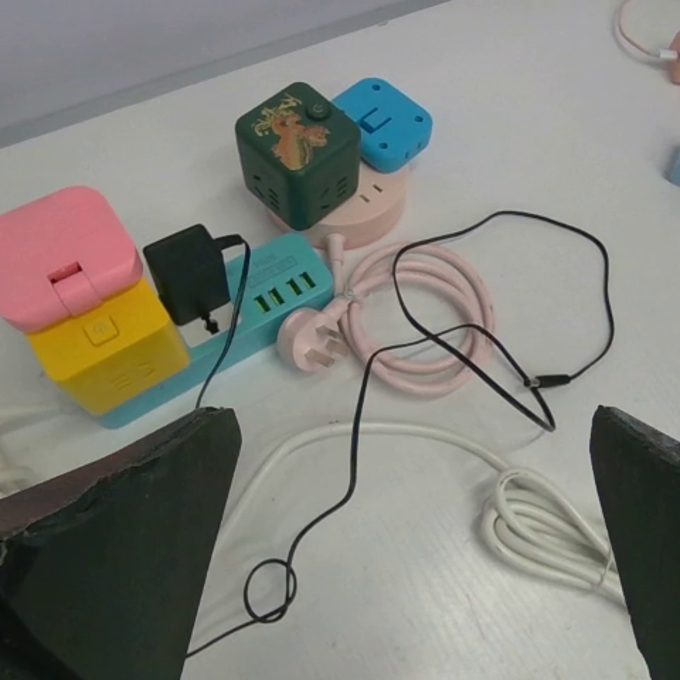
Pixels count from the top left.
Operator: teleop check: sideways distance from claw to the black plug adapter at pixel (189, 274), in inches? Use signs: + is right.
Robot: -4.6
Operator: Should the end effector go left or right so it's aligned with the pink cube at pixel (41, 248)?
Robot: left
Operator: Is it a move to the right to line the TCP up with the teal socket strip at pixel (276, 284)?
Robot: No
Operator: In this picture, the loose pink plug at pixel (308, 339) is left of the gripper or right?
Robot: left
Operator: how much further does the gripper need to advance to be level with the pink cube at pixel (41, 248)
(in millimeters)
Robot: 124
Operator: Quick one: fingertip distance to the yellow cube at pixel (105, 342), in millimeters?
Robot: 188
